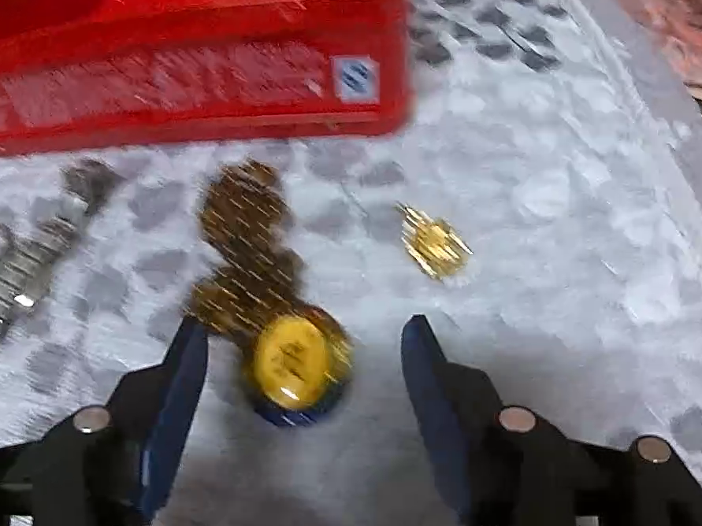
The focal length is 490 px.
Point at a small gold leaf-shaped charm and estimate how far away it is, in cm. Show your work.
Position in the image: (432, 243)
Edge pixels: (409, 255), (447, 222)
Apparent size = √((447 − 409)² + (255 − 222)²) = 50 px
Real size ≈ 1.8 cm
Distance = focal length × real size / apparent size = 490 × 1.8 / 50 = 17.6 cm
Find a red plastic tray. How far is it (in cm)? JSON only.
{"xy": [249, 12], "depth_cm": 16.5}
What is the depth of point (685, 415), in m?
0.108
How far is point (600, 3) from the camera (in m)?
0.274
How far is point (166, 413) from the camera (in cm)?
8.4
